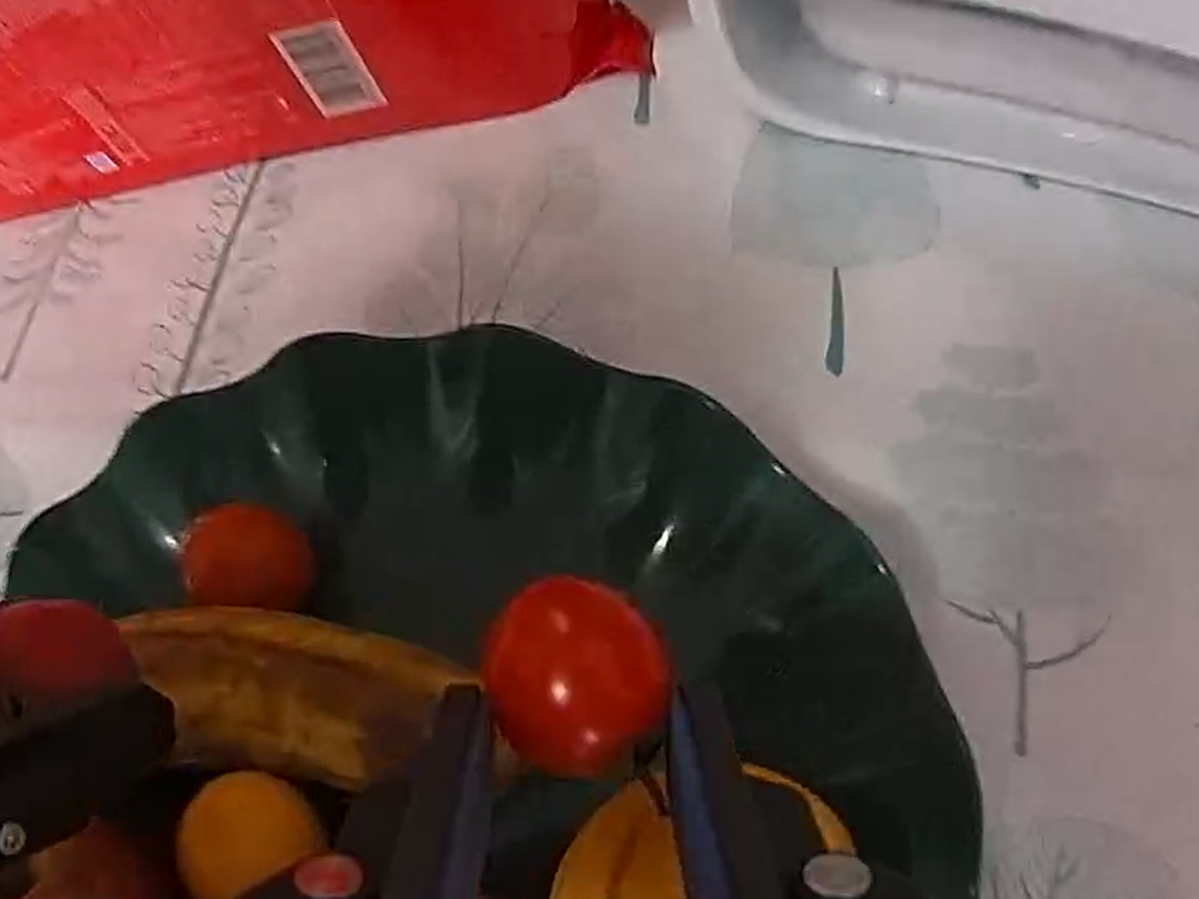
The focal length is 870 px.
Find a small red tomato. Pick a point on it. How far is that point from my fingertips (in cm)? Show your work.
Where the fingertips would meet: pixel (584, 722), depth ≈ 12.9 cm
Small red tomato: pixel (577, 663), depth ≈ 11.0 cm
Forward = object depth − fingertip depth = 11.0 − 12.9 = -1.9 cm
Right of the fingertips ≈ -0.1 cm
Down from the fingertips ≈ -1.3 cm
Total distance = √(forward² + right² + down²) = √((-1.9)² + (-0.1)² + (-1.3)²) = 2.3 cm
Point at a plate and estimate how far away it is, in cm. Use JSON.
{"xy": [468, 465], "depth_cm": 18.7}
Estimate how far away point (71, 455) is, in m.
0.231
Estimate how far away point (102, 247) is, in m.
0.267
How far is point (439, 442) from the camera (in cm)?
18.8
